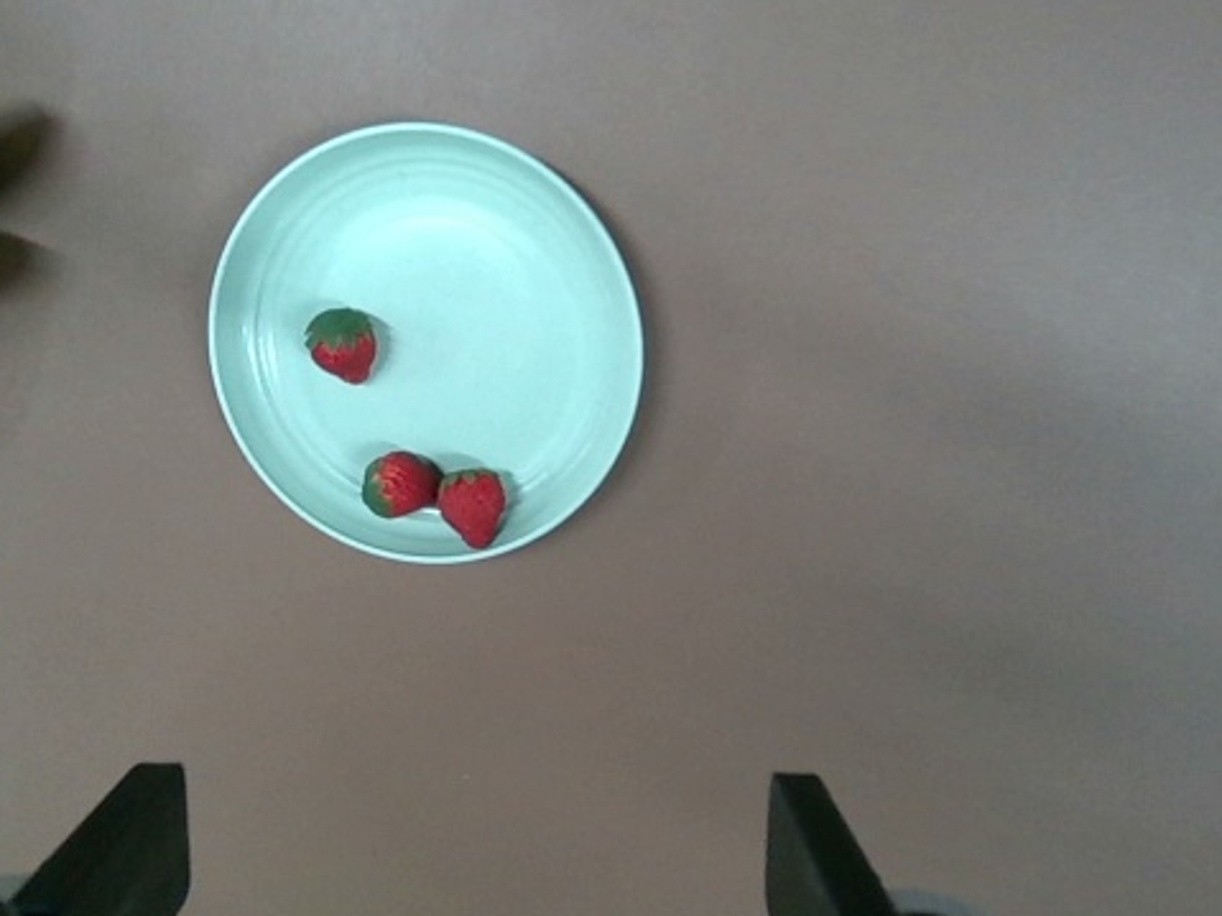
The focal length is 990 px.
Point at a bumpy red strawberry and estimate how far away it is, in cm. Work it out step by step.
Location: (343, 343)
Endpoints: (308, 324), (372, 356)
Size in the image = √((372 − 308)² + (356 − 324)²) = 72 px
Real size ≈ 3.1 cm
Distance from the camera = focal length × real size / size in the image = 990 × 3.1 / 72 = 42.6 cm
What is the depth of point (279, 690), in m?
0.53
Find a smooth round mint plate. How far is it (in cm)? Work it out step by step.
Location: (491, 279)
Endpoints: (426, 123), (426, 562)
Size in the image = 562 − 123 = 439 px
Real size ≈ 19.8 cm
Distance from the camera = focal length × real size / size in the image = 990 × 19.8 / 439 = 44.7 cm
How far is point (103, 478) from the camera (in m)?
0.51
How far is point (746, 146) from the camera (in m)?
0.42
